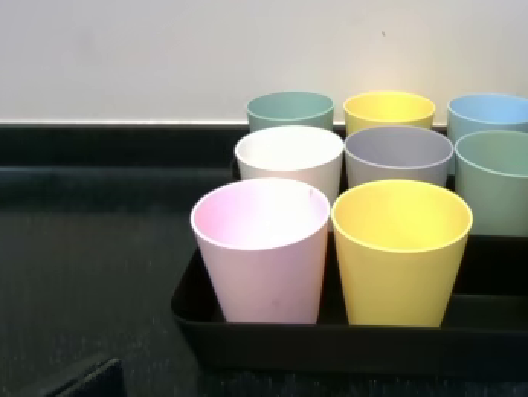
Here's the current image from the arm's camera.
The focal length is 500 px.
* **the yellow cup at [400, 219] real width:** 6.5cm
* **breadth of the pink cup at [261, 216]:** 6.5cm
